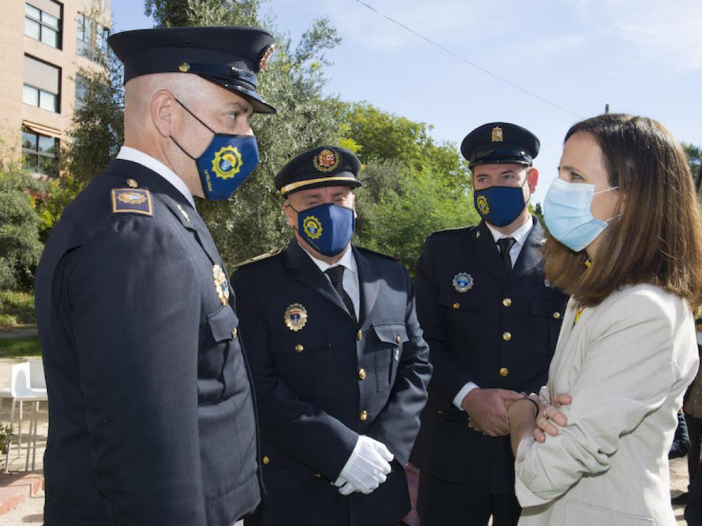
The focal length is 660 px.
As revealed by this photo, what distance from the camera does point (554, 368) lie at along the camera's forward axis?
2287 mm

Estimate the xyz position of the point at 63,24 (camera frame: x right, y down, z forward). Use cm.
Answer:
(-1386, -1150, 3166)

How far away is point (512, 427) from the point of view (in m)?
2.17

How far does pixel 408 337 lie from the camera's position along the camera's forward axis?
3324 mm

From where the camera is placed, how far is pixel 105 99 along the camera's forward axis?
11.7 meters

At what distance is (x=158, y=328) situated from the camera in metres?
1.56

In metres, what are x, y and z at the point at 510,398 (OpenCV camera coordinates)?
(0.72, 0.61, 2.95)

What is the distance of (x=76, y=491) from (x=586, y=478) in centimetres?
144

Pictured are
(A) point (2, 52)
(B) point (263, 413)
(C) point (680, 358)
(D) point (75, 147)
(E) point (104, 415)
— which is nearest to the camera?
(E) point (104, 415)

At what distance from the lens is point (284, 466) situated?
3002 mm

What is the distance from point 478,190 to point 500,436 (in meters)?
1.34

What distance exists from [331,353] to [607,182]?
1.51 metres

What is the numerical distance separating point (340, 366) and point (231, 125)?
1.39 m

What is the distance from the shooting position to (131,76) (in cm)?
203

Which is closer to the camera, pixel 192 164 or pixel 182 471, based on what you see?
pixel 182 471

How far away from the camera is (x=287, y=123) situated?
12.1m

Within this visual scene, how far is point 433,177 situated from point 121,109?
35.7 ft

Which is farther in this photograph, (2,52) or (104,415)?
(2,52)

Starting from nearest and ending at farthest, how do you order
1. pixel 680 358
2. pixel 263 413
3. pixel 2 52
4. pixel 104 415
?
pixel 104 415 < pixel 680 358 < pixel 263 413 < pixel 2 52

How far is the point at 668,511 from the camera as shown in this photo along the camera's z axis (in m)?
1.93

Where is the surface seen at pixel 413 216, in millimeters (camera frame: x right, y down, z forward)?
(1698, -1279, 17921)

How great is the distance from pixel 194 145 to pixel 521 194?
6.96ft

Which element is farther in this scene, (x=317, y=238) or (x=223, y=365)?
(x=317, y=238)
